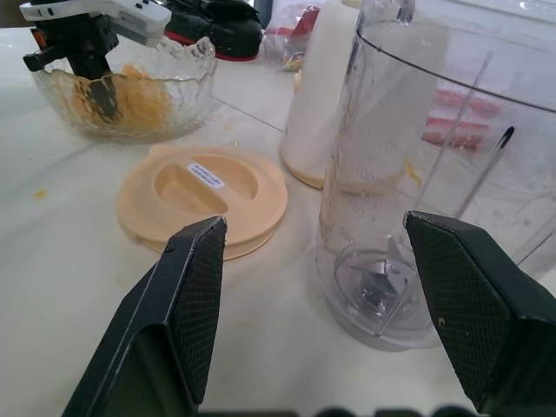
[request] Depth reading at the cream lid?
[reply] It's about 263 millimetres away.
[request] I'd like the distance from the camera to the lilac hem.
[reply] I'd need a view that shows the lilac hem, and this one doesn't.
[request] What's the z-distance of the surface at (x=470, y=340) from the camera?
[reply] About 69 millimetres.
